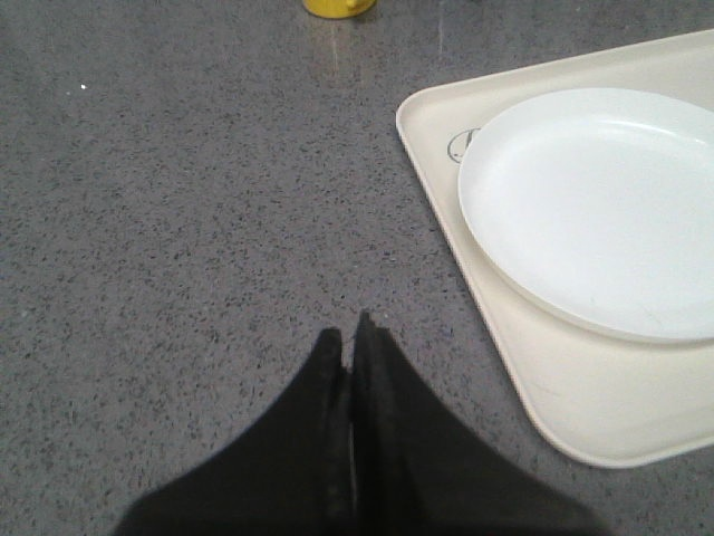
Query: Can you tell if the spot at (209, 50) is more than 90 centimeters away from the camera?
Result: No.
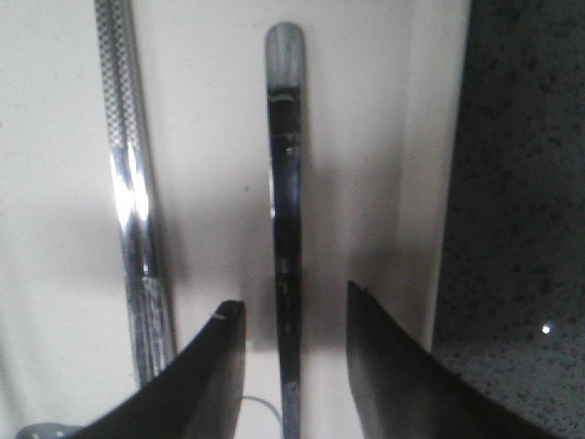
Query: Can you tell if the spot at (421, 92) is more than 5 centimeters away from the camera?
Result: Yes.
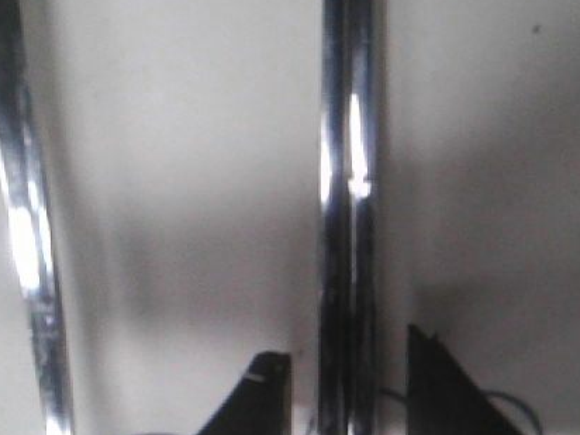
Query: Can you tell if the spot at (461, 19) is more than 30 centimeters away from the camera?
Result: No.
